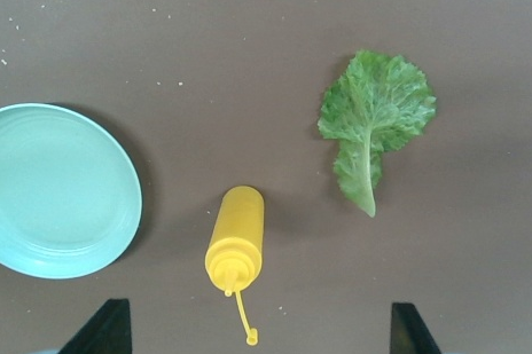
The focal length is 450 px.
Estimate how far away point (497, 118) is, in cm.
49.0
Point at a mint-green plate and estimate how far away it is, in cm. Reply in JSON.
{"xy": [45, 188], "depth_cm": 48.3}
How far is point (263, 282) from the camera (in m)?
0.533
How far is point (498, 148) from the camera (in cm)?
49.9
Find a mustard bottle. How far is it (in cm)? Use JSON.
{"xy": [234, 258], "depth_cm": 35.5}
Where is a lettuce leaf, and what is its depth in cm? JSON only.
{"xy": [378, 105], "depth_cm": 46.3}
